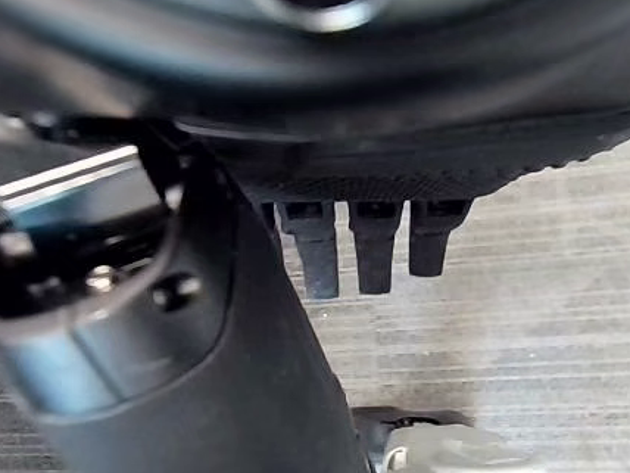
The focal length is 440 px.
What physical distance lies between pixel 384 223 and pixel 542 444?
1.851 feet

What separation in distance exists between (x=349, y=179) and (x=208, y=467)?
5.0cm

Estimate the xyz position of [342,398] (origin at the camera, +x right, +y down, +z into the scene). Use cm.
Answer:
(0.7, 3.9, 10.5)

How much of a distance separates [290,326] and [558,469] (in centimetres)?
62.5

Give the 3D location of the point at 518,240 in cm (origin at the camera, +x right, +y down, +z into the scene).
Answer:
(28.5, 0.6, 59.1)

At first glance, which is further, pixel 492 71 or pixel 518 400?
pixel 518 400

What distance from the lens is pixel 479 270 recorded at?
605 millimetres

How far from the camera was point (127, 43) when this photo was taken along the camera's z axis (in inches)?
2.11

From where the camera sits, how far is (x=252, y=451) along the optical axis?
0.226ft

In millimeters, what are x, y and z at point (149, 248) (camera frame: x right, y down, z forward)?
(-21, 2, 59)

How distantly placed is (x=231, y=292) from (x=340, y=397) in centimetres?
5.2

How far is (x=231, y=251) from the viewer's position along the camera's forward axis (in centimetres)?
6.5

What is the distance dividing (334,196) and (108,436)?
0.051 m

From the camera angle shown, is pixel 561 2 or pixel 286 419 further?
pixel 286 419

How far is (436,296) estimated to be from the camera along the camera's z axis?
62.1 cm

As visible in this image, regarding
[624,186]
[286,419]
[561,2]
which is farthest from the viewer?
[624,186]

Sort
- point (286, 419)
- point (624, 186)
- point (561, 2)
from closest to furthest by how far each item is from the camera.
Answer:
point (561, 2) < point (286, 419) < point (624, 186)

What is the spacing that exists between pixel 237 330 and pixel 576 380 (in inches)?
24.34

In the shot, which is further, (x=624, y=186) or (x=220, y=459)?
(x=624, y=186)

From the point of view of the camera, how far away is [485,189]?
0.085m

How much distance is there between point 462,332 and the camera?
60.0 cm

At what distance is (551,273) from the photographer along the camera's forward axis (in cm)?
57.1

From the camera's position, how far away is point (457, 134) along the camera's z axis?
2.60 inches
